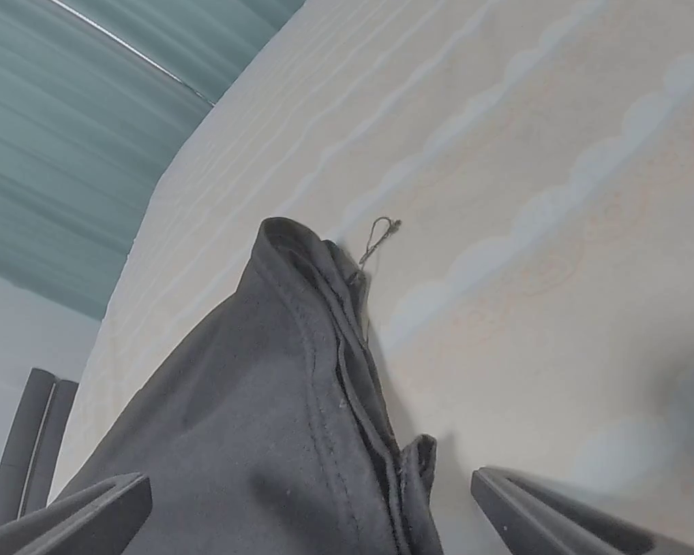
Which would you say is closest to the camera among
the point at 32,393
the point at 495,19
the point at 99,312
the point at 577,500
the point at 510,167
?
the point at 577,500

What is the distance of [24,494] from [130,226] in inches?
60.38

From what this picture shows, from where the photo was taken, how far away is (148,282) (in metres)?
0.483

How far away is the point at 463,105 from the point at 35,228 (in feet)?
7.300

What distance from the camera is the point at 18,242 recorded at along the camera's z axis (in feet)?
4.975

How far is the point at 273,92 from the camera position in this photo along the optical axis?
50.3cm

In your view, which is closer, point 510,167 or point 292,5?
point 510,167

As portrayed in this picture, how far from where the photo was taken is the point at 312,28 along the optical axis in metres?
0.578

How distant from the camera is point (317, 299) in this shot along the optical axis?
0.151m

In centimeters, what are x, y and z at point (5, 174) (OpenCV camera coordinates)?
(-169.6, -56.6, 126.9)

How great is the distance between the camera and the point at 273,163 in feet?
1.078

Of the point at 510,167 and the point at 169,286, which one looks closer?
the point at 510,167

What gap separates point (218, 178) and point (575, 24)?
435 millimetres

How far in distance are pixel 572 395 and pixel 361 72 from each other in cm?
29.7

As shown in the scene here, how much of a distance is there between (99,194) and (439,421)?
6.438 ft

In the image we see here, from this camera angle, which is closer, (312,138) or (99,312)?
(312,138)

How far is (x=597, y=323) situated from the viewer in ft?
0.286

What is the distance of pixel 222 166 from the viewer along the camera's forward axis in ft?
1.593

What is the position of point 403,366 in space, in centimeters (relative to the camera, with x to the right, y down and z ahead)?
(2.1, 3.1, 12.4)

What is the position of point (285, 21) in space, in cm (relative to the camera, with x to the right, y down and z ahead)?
(-21.7, -103.4, 124.2)

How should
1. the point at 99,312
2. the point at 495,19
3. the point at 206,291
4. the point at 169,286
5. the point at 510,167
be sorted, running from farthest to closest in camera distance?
the point at 99,312 > the point at 169,286 > the point at 206,291 > the point at 495,19 > the point at 510,167

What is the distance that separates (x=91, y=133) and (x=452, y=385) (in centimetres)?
182.9

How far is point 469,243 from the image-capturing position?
13.1 centimetres
